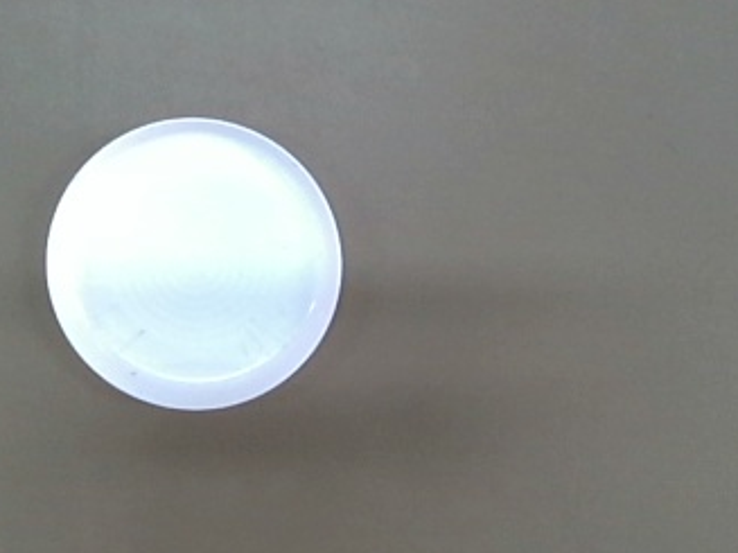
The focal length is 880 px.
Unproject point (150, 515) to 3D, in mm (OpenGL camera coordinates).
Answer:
(-148, -162, -578)

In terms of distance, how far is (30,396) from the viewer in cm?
55.5

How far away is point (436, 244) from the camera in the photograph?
57.5cm

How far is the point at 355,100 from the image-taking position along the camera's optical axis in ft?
1.817

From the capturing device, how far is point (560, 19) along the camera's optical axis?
0.563 m

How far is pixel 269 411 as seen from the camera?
57.8 centimetres

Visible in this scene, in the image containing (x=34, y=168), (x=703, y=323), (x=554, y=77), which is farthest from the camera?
(x=703, y=323)

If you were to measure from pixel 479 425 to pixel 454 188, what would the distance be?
0.160 meters

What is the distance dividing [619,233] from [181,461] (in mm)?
325

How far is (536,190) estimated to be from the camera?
578 millimetres

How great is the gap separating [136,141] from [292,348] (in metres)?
0.163

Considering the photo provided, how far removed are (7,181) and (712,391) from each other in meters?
0.485

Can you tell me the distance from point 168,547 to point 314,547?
0.100 m

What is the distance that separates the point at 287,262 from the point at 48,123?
17.5 centimetres

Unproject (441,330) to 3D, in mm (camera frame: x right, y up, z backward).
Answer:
(46, -36, -584)

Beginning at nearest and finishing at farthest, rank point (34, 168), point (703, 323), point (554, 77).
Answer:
point (34, 168) < point (554, 77) < point (703, 323)

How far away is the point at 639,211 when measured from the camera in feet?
1.933

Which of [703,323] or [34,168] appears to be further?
[703,323]

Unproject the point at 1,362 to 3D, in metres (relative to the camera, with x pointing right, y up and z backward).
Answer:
(-0.241, -0.056, -0.549)

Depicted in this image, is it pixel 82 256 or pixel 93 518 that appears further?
pixel 93 518

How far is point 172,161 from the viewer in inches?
21.11

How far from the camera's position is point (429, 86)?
559 mm

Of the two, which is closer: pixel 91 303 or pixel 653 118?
pixel 91 303
